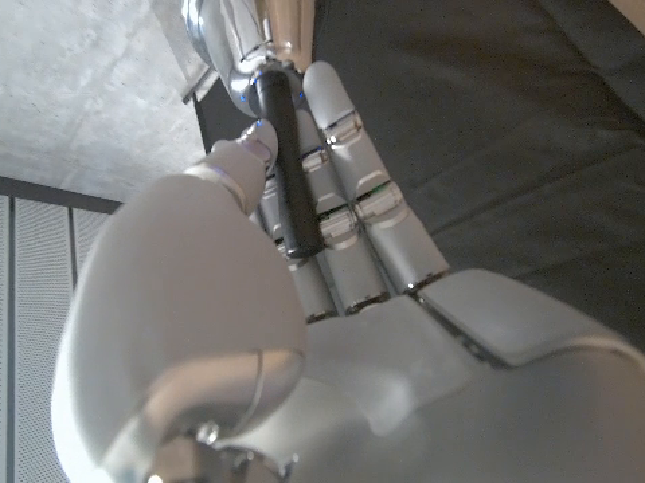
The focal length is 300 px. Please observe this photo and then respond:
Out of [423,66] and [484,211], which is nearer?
[484,211]

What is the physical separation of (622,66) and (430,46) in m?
0.271

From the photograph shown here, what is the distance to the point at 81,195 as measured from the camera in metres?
1.205

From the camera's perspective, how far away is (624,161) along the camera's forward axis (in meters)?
0.472

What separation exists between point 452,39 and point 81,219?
1.421 m

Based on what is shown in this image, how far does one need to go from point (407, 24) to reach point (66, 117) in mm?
1105

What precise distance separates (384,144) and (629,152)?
33.1cm

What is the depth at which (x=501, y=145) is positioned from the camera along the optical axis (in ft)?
1.771

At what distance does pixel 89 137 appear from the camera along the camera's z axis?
102.4 cm

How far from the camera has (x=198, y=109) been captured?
3.254ft

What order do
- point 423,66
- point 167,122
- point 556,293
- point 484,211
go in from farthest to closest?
point 167,122
point 423,66
point 484,211
point 556,293

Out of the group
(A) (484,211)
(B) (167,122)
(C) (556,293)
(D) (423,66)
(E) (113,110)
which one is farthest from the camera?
(B) (167,122)

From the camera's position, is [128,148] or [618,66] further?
[128,148]

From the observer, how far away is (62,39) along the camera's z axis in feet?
2.514

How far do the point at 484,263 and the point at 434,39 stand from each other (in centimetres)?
39.8

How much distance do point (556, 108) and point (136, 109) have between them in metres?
1.171

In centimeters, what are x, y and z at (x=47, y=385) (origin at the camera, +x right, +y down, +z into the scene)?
(-90.4, 43.9, 83.9)

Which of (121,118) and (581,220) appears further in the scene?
(121,118)

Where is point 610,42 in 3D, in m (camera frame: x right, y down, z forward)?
(0.392, -0.254, 0.496)

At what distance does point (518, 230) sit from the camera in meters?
0.513

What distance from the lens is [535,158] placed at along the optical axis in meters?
0.517

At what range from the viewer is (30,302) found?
35.10 inches

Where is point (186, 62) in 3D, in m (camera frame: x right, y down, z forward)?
(-0.460, -0.552, 0.951)
